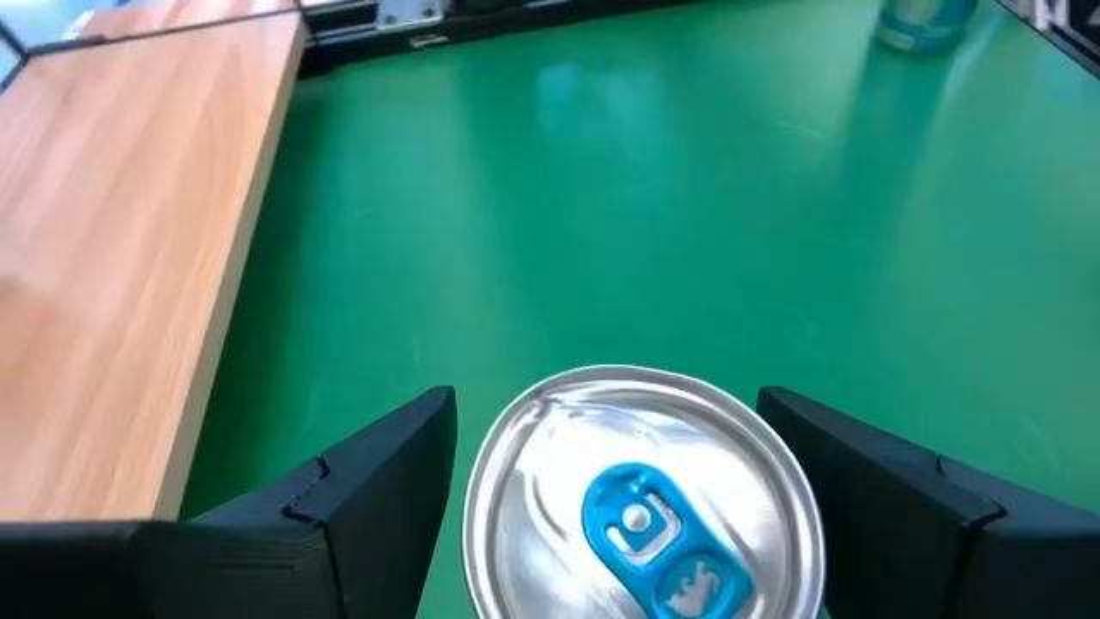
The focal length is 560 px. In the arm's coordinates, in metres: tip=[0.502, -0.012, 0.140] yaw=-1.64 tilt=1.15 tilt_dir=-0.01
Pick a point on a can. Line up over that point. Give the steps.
Can: at (640, 513)
Going straight down, the gripper lands at: (607, 411)
Error right in the image: about 0.004 m
Error up in the image: about -0.026 m
Image right, in the arm's axes = (cos(yaw), sin(yaw)) = (cos(-1.64), sin(-1.64)) = (-0.069, -0.998)
Image up, in the arm's axes = (-sin(yaw), cos(yaw)) = (0.998, -0.069)
Move = error right * image right + error up * image up = 0.004 * (-0.069, -0.998) + (-0.026) * (0.998, -0.069) = (-0.026, -0.002) m
Target = tip + move = (0.502, -0.012) + (-0.026, -0.002) = (0.476, -0.014) m
Distance to move = sqrt((-0.026)^2 + (-0.002)^2) = 0.026 m
Lined up before the move (within 0.02 m)? 0.026 >= 0.02, so no
